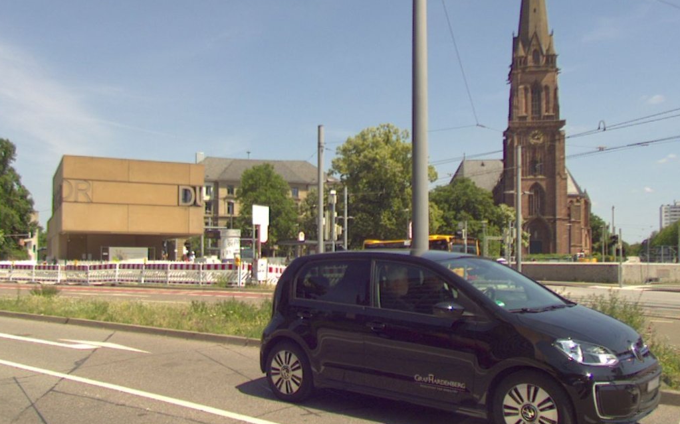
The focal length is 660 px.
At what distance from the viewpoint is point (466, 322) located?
5309 millimetres

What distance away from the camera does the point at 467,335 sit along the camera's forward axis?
5203 millimetres

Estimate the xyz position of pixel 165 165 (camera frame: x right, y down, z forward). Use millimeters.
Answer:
(-11531, -3002, 43180)

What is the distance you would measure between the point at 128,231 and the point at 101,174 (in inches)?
154

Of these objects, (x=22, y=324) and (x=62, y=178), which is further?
(x=62, y=178)

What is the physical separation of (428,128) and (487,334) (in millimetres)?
6080

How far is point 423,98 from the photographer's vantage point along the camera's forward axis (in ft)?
35.3

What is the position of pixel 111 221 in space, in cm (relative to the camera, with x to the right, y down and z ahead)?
(-1471, 58, 4157)

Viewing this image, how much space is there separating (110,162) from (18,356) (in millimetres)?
34719

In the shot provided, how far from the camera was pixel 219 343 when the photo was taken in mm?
10254

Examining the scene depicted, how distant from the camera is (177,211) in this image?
43628 mm

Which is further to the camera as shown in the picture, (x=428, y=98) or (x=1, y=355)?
(x=428, y=98)

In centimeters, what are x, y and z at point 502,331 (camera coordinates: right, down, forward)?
(123, 89, 512)

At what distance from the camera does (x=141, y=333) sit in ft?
37.3

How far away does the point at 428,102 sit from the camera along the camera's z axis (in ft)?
35.5

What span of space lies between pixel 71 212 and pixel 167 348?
3357 centimetres

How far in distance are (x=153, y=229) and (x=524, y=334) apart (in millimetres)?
40184

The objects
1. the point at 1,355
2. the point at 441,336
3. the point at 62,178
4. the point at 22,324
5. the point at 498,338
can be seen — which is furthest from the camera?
the point at 62,178

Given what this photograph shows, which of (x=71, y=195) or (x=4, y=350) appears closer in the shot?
(x=4, y=350)

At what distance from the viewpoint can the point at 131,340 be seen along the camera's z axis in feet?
35.7

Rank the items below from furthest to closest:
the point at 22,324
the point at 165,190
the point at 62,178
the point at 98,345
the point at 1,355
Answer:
1. the point at 165,190
2. the point at 62,178
3. the point at 22,324
4. the point at 98,345
5. the point at 1,355

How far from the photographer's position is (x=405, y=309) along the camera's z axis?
6.43m

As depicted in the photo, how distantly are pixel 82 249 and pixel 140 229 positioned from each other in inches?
201
